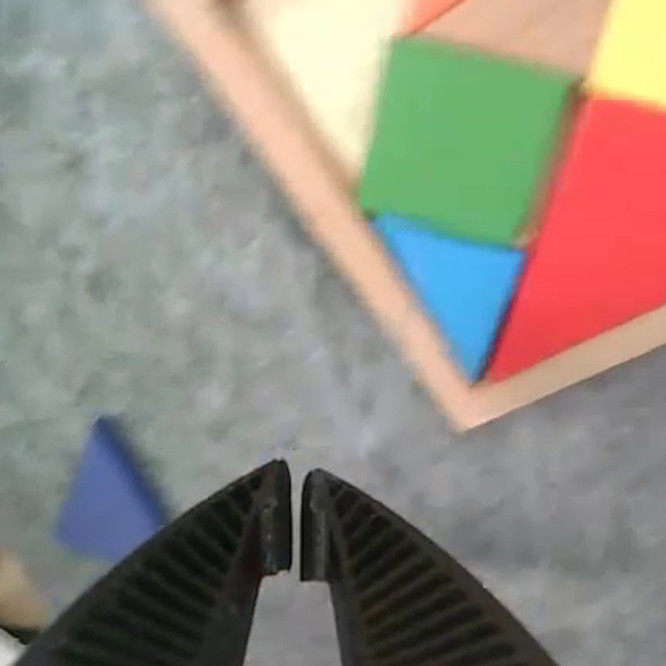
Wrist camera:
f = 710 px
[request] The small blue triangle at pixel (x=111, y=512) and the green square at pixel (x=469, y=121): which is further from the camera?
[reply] The small blue triangle.
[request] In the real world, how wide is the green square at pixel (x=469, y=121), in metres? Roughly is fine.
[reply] 0.04 m.
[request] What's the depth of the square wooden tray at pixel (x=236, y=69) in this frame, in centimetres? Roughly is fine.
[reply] 15 cm.
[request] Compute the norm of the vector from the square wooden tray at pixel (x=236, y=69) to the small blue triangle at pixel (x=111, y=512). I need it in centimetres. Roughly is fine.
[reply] 13 cm.
